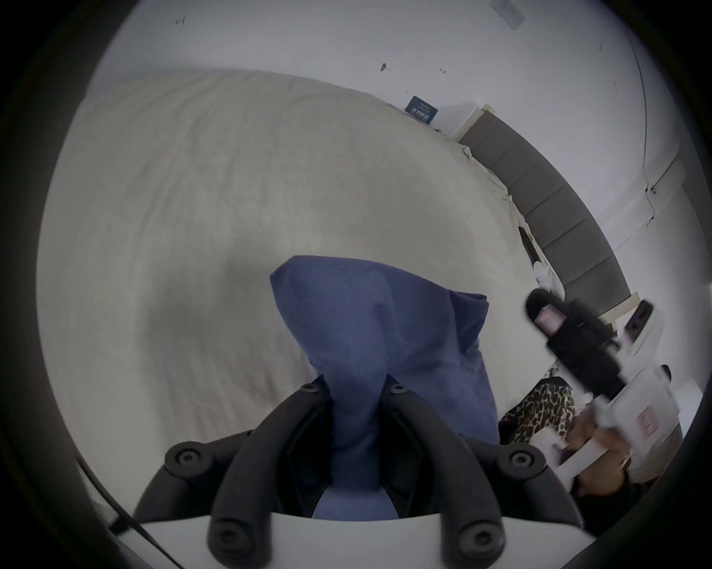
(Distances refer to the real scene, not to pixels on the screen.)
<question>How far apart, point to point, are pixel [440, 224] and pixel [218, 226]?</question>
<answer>about 32.8 cm</answer>
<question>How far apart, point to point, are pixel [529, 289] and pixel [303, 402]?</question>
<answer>about 61.7 cm</answer>
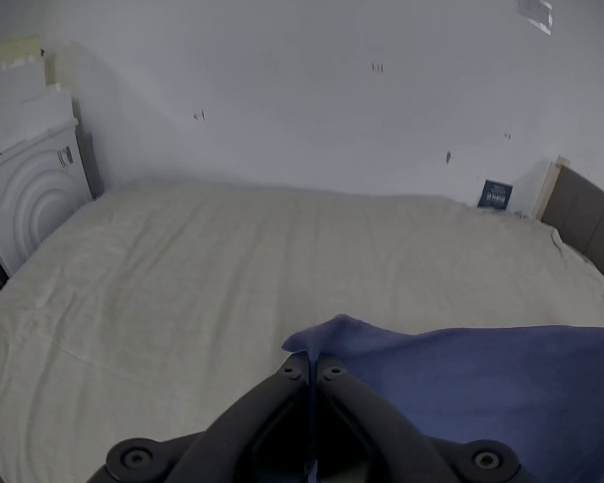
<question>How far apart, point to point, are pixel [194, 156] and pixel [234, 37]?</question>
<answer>about 49.3 cm</answer>
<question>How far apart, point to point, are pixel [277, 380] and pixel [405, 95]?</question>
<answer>about 95.8 cm</answer>
